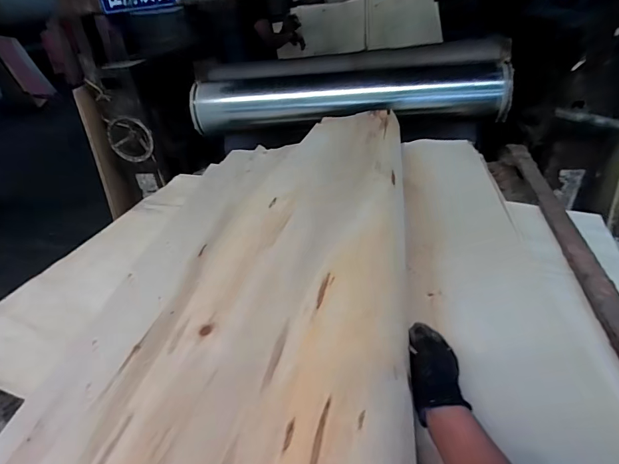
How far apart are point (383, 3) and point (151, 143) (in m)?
1.787

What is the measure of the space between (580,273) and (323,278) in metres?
0.545

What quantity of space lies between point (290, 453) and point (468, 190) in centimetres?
80.1

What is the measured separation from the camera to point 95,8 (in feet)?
3.460

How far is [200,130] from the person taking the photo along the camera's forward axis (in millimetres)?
1408

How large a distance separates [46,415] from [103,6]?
3.474 feet

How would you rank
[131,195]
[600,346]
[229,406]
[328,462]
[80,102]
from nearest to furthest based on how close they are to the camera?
[328,462]
[229,406]
[600,346]
[80,102]
[131,195]

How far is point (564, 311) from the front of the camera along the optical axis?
26.59 inches

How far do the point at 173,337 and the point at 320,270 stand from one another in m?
0.220

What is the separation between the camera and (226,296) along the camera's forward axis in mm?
546

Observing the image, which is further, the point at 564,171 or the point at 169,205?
the point at 564,171

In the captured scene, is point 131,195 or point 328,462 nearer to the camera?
point 328,462

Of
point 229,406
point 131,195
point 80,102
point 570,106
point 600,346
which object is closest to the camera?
point 229,406

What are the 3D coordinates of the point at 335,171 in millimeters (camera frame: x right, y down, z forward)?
(53, -127, 789)

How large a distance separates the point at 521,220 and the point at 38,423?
97.2 cm

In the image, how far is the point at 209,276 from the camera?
1.931ft

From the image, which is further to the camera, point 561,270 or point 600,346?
point 561,270

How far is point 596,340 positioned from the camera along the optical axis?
620 millimetres

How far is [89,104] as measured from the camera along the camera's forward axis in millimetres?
1193

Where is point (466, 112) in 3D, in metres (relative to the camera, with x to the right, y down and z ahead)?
(0.521, -0.398, 1.275)

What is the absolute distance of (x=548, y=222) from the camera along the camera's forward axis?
2.922 feet

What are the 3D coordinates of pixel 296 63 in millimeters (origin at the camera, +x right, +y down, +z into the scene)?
(-54, -663, 1486)

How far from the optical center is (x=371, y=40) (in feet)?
8.192
